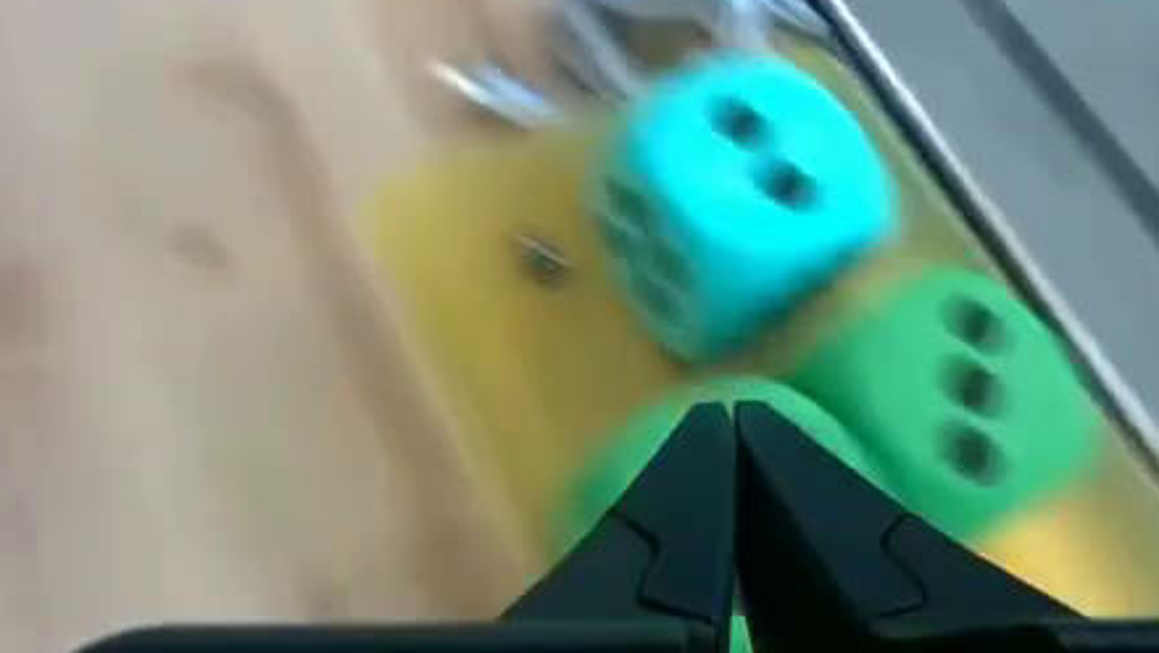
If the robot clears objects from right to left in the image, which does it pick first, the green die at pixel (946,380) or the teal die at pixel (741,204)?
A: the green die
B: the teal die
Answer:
A
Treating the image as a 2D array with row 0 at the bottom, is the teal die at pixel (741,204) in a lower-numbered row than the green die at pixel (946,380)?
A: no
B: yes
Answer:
A
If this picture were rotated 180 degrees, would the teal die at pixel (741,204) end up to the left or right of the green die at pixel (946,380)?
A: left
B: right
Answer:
B
